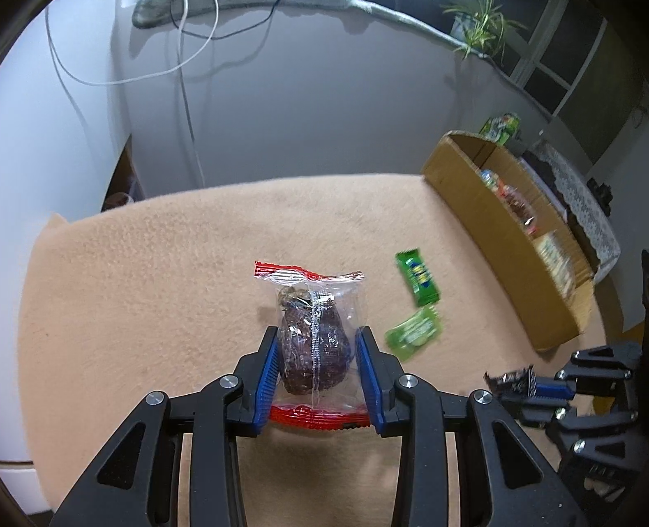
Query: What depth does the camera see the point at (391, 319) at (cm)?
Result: Somewhere near 17.1 centimetres.
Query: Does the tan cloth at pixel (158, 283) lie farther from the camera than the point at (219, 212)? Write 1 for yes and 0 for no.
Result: 0
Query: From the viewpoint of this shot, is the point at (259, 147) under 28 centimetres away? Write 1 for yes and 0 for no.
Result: 0
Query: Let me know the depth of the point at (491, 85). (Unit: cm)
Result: That's 54.0 centimetres.
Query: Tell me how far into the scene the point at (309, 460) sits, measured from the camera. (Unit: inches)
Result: 4.4 inches from the camera.
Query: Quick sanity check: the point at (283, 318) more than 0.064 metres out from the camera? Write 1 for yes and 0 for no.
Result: 1
